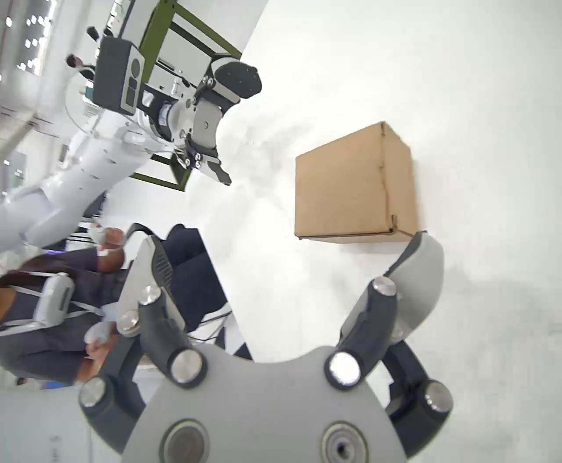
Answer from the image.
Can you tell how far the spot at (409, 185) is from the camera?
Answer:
0.179 metres.
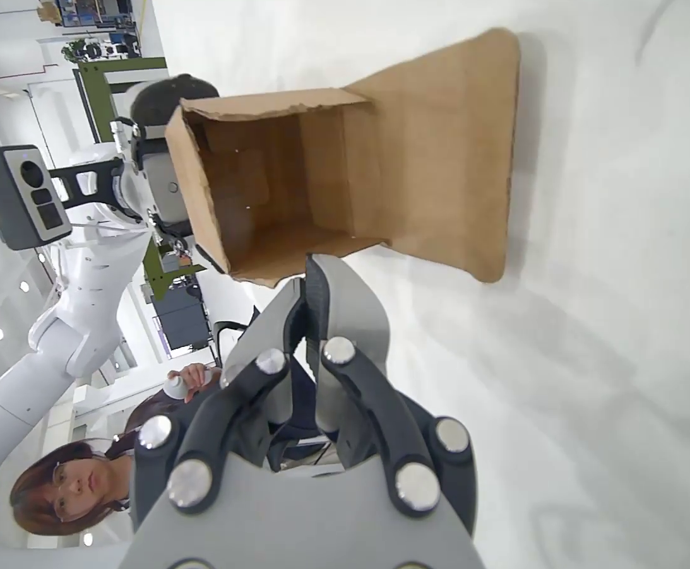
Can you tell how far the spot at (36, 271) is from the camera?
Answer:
5.004 metres.
